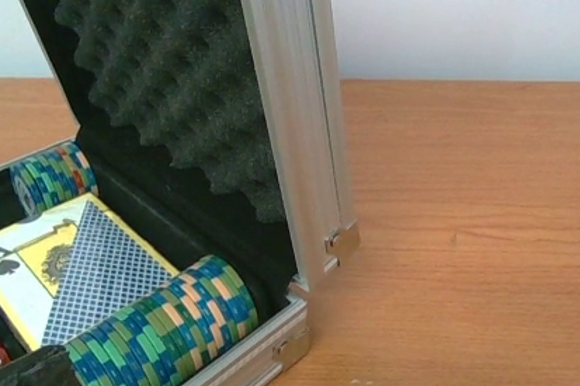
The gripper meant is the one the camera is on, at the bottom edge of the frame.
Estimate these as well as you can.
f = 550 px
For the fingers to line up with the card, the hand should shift 0.13 m to the left.
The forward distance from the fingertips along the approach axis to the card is 0.13 m.
